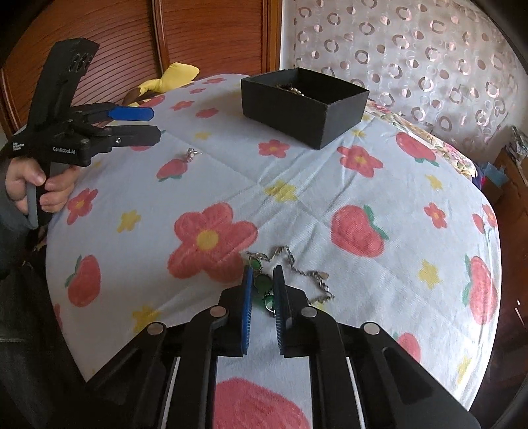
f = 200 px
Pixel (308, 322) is 0.046 m above the tabletop.
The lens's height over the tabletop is 0.125 m.
